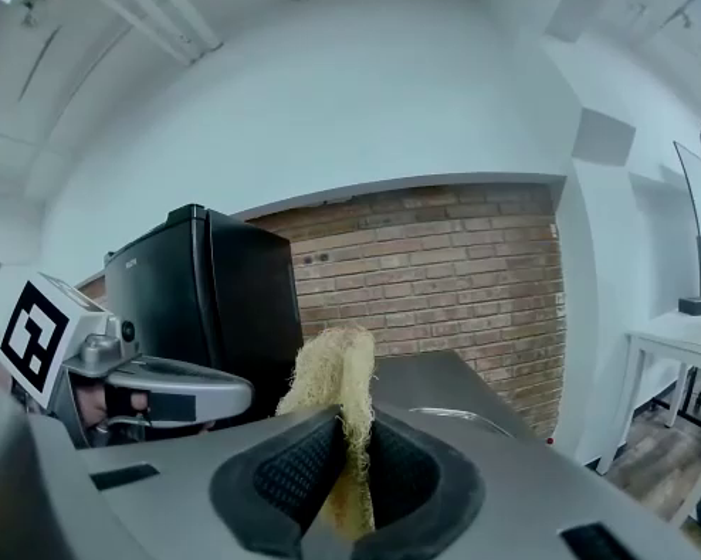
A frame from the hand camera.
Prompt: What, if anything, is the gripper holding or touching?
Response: The gripper is holding a pale yellow, fibrous piece of material that resembles a loofah.

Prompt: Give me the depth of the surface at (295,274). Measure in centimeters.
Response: I'd say 91.6 centimeters.

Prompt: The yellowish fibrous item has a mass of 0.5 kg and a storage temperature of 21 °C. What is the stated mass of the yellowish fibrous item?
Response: The stated mass of the item is 0.5 kg.

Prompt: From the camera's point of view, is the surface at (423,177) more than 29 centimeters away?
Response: Yes

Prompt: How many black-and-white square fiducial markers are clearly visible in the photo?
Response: There is one black-and-white fiducial marker clearly visible.

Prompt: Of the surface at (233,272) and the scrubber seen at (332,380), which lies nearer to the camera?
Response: Closer: the scrubber seen at (332,380)

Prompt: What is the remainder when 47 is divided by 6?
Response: The remainder when 47 is divided by 6 is 5.

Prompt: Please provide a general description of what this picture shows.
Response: The picture shows a wide-angle view from a gripper in a room with white walls, a section of exposed brick, a large black appliance-like box, a grey surface and a white table at the right.

